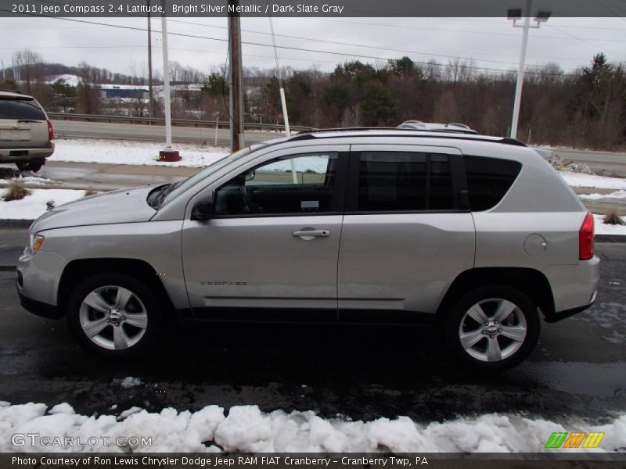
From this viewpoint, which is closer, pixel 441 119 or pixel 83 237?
pixel 83 237

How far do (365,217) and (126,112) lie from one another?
5317 centimetres

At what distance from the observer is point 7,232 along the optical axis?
25.3ft

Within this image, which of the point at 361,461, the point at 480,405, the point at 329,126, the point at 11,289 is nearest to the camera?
the point at 361,461

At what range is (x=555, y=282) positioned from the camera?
3.54 m

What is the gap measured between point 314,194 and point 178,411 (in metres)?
1.83

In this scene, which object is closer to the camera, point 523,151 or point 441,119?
point 523,151

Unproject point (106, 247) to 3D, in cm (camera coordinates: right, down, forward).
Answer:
(-156, 10, 352)

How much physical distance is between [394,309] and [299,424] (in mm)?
1142

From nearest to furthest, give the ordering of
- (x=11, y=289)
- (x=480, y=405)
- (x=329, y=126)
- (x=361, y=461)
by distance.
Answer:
(x=361, y=461)
(x=480, y=405)
(x=11, y=289)
(x=329, y=126)

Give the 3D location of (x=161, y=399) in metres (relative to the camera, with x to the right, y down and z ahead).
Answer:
(-1.05, 1.14, 3.23)

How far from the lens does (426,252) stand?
3479mm

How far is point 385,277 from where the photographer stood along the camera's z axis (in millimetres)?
3520

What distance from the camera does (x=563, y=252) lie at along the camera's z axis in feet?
11.5

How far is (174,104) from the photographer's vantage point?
176 ft

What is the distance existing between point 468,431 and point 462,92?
59.7m

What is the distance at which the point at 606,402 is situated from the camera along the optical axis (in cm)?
337

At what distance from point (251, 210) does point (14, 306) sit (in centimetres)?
302

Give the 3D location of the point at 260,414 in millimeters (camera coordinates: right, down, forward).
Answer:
(-345, 1177, 3037)

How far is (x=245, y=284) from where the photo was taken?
11.7ft

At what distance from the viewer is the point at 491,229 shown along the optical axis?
348 centimetres

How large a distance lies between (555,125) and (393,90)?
59.3 ft

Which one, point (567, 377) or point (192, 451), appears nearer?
point (192, 451)
